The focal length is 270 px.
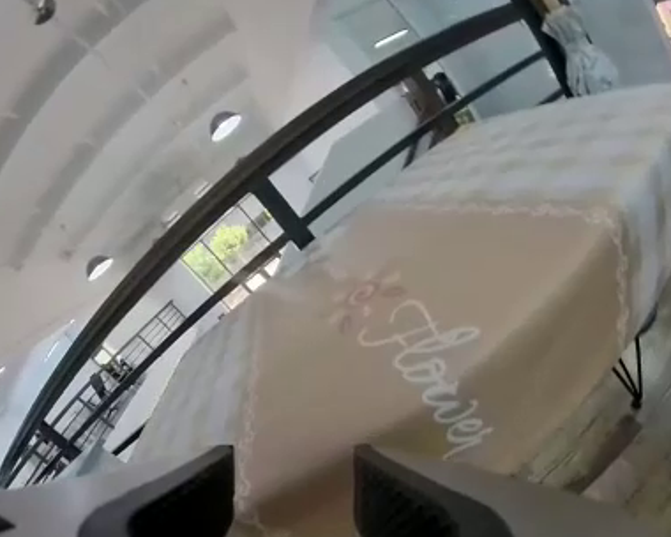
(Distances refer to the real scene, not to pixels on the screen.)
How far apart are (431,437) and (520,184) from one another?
27.3 centimetres

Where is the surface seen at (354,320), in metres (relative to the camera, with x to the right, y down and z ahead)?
(0.018, 0.049, 0.254)

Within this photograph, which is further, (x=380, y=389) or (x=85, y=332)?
(x=85, y=332)

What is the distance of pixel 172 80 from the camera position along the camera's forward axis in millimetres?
3283

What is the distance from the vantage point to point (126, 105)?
2.961 m

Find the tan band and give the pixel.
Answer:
(458, 331)

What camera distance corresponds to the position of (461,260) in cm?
22.9

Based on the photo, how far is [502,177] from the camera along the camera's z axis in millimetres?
311

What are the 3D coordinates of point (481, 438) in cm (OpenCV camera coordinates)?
(9.6, 10.1, 14.1)

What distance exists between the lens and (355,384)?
17.9 centimetres

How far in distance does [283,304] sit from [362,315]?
20.7cm

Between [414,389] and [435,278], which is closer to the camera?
[414,389]

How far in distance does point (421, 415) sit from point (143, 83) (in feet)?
15.671

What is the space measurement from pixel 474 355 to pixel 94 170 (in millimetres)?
5248

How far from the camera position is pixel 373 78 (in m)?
0.699

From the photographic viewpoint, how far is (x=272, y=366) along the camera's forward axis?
273 mm

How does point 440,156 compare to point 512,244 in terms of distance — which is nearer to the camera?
point 512,244

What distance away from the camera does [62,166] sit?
8.769ft
